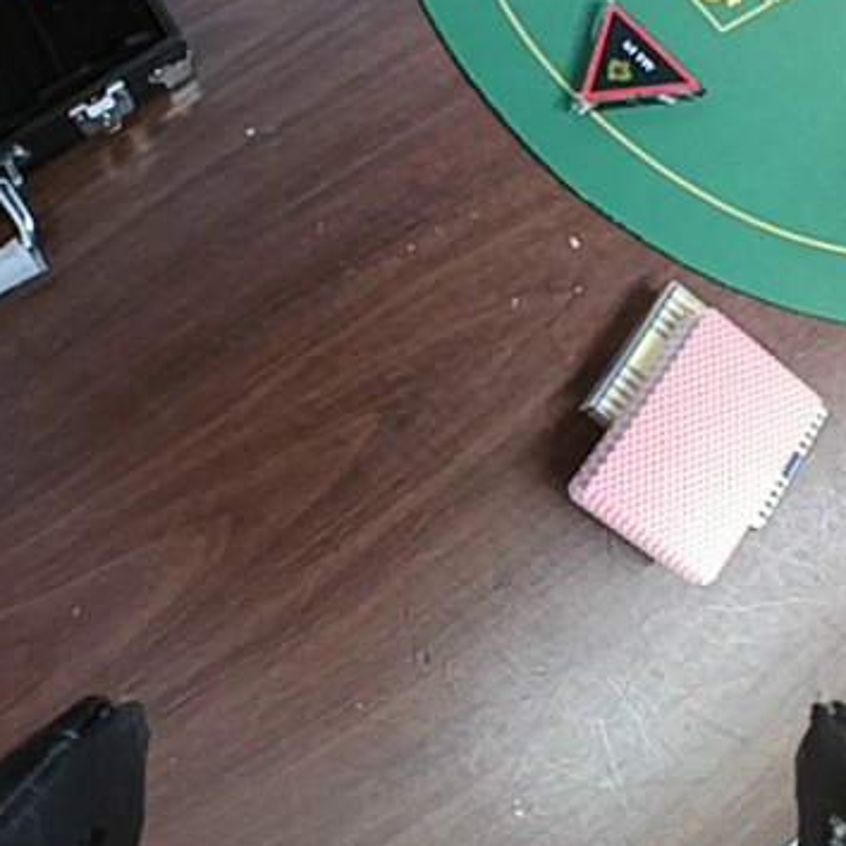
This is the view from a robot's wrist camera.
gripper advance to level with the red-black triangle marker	315 millimetres
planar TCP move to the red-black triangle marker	77 millimetres to the right, 55 millimetres up
